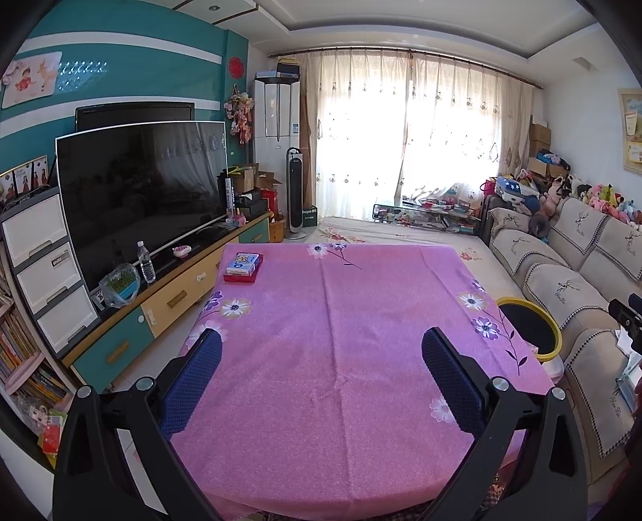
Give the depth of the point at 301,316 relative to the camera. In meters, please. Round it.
0.42 meters
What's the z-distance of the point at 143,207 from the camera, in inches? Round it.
49 inches
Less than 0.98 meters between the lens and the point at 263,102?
no
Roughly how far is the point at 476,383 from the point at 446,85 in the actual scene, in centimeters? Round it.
325 centimeters
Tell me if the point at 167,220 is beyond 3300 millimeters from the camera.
no
